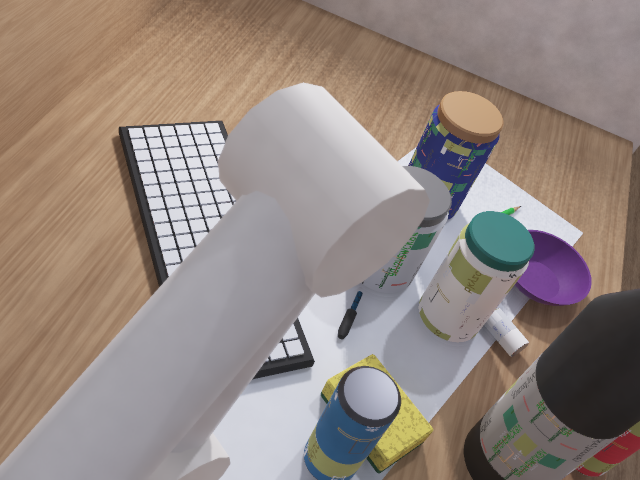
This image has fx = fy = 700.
Query: Given the jar @ x=476, y=275 and the can @ x=352, y=423, return the one farther from the camera.
Options: the jar | the can
Result: the jar
Query: Is the spot at pixel x=220, y=335 more remote from the camera than the battery @ x=506, y=333?
Options: No | Yes
Result: No
Query: Hey, which is nearer the camera, the spot at pixel x=234, y=240 or the spot at pixel x=395, y=264?
Options: the spot at pixel x=395, y=264 | the spot at pixel x=234, y=240
Result: the spot at pixel x=234, y=240
Query: At what distance from the camera does the bowl @ x=554, y=272 appear?
Options: 45.9cm | 12.6cm | 24.1cm | 87.6cm
Result: 87.6cm
Query: What's the camera's distance to the spot at pixel x=427, y=152?
Options: 216.5cm | 133.3cm | 82.1cm | 351.7cm
Result: 82.1cm
Query: Give the depth of the spot at pixel x=29, y=409 relative to the camera.
Options: 292.5cm | 62.1cm | 28.6cm | 134.8cm
Result: 62.1cm
Query: Please determine how far apart the bowl @ x=554, y=272 and the battery @ x=506, y=333 are.
Options: 7.0cm | 15.0cm | 3.3cm
Result: 15.0cm
